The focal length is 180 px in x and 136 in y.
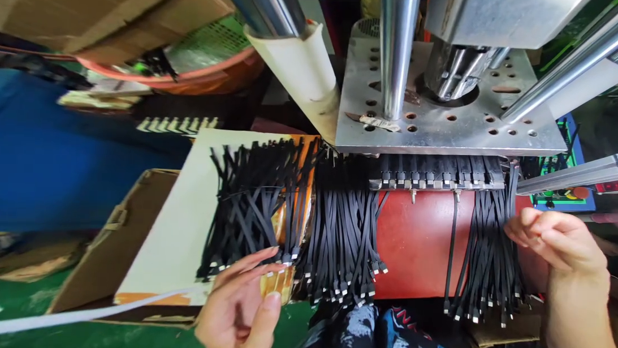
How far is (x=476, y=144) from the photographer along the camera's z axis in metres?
0.145

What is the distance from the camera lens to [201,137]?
51.0 cm

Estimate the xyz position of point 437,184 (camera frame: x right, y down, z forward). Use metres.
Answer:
(0.174, 0.021, 0.209)

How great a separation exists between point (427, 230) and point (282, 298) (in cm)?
26.8

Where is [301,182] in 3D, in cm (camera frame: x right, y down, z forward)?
(-1.0, 2.2, 38.5)

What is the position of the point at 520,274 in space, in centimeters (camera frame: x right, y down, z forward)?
(33.0, 23.0, 17.5)

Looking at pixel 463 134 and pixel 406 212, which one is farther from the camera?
pixel 406 212

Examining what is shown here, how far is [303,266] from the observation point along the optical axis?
0.311 meters

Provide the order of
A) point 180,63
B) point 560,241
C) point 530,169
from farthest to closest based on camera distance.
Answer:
point 180,63 → point 530,169 → point 560,241

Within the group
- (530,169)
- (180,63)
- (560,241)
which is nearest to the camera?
(560,241)

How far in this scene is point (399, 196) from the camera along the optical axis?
12.28 inches

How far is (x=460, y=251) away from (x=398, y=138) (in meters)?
0.289

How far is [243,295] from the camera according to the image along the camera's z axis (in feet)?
0.887

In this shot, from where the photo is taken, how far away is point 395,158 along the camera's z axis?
0.244 m

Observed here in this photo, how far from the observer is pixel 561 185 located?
0.429 feet

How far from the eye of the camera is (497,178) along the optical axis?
174 millimetres

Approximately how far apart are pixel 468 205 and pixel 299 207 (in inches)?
12.78

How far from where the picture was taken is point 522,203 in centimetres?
21.8

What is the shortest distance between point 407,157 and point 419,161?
0.066 feet

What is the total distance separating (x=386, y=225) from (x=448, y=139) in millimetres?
231

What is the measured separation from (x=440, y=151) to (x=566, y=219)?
0.185m

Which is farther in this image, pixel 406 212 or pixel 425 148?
pixel 406 212

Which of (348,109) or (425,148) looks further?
(348,109)
